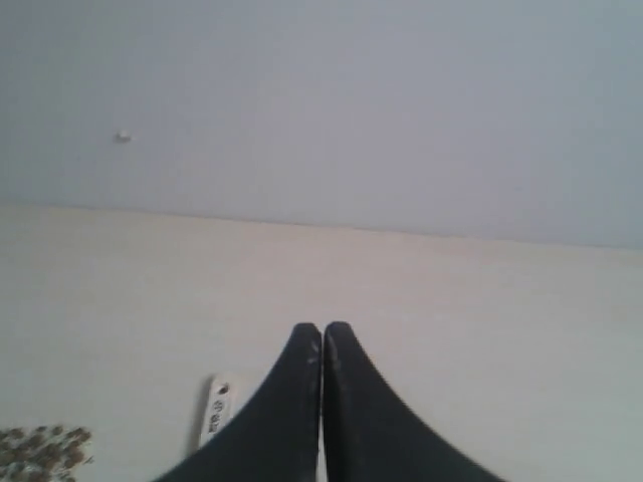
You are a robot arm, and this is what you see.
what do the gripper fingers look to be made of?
They look like matte plastic or rubber.

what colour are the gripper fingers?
black or very dark grey

What distance is there between the spot @ (218, 407) and the surface at (518, 265)? Tell me briefly.
Best guess: 40.1cm.

Which sits closer to the camera, the spot @ (218, 407) or the surface at (282, 81), in this frame? Answer in a sentence.
Pretty sure it's the spot @ (218, 407).

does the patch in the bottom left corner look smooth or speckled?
It looks speckled, with a mottled mix of dark and light spots.

More than 30cm between the camera and the surface at (323, 139)?
yes

